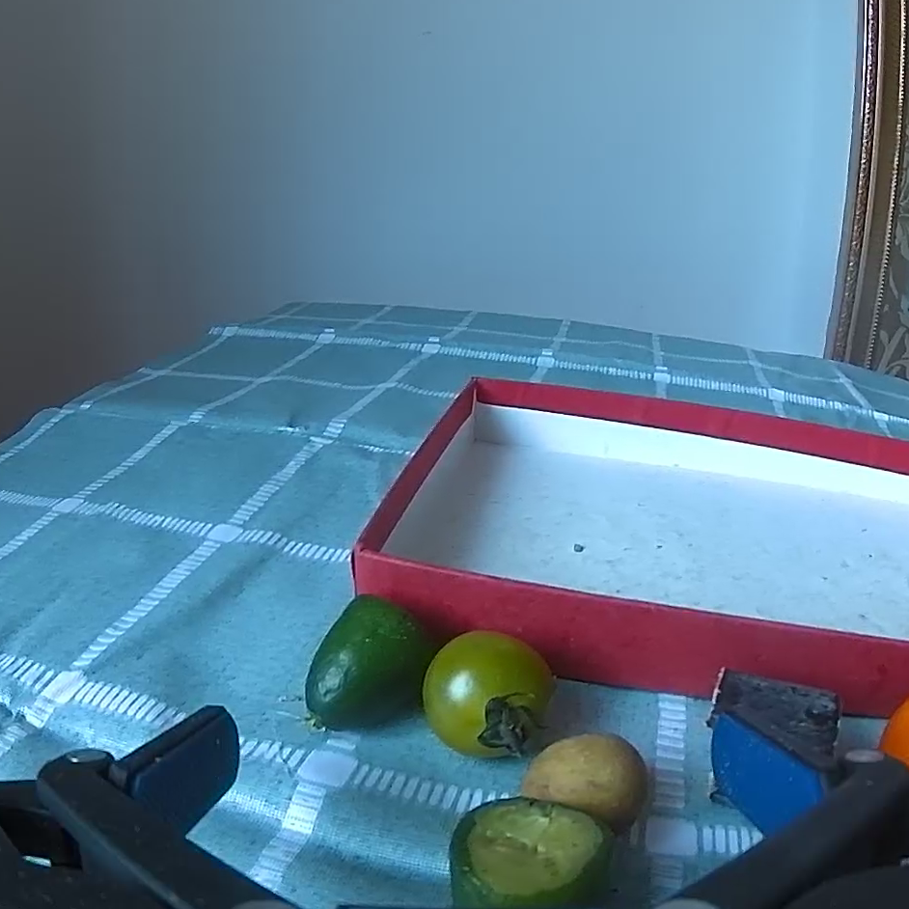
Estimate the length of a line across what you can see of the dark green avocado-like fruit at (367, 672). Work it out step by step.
True span ≈ 3.6 cm
Edge pixels: (348, 728), (392, 602)
Apparent span = √((392 - 348)² + (728 - 602)²) = 133 px
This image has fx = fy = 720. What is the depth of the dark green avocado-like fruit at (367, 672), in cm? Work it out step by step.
Depth = focal length · true span / apparent span = 720 · 3.6 / 133 = 19.5 cm
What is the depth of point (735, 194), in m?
0.79
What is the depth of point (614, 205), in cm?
80.5
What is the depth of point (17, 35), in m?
0.62
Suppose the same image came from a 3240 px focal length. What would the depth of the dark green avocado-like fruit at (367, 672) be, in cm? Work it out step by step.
Depth = focal length · true span / apparent span = 3240 · 3.6 / 133 = 87.7 cm
